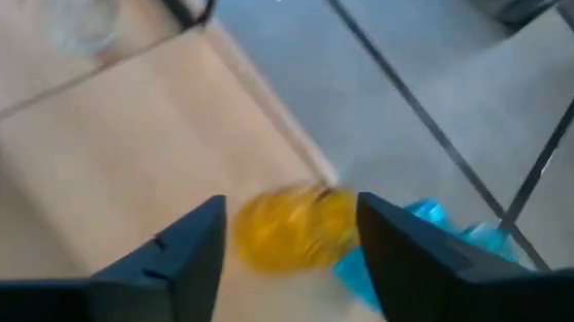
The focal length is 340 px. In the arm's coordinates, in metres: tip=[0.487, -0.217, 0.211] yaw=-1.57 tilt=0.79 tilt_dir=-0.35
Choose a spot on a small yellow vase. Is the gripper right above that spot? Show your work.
Small yellow vase: at (294, 234)
Where the gripper would land: (201, 250)
Gap right in the picture ≈ 0.044 m
Gap up in the picture ≈ 0.005 m
Picture right, in the arm's axes = (cos(yaw), sin(yaw)) = (cos(-1.57), sin(-1.57)) = (0.001, -1.000)
Picture up, in the arm's axes = (-sin(yaw), cos(yaw)) = (1.000, 0.001)
Move = gap right × picture right + gap up × picture up = 0.044 × (0.001, -1.000) + 0.005 × (1.000, 0.001) = (0.005, -0.044) m
New position = tip + move = (0.487, -0.217) + (0.005, -0.044) = (0.492, -0.261) m
Distance to move = √(0.005² + (-0.044)²) = 0.044 m
Lined up (within 0.02 m)? 0.044 ≥ 0.02, so no
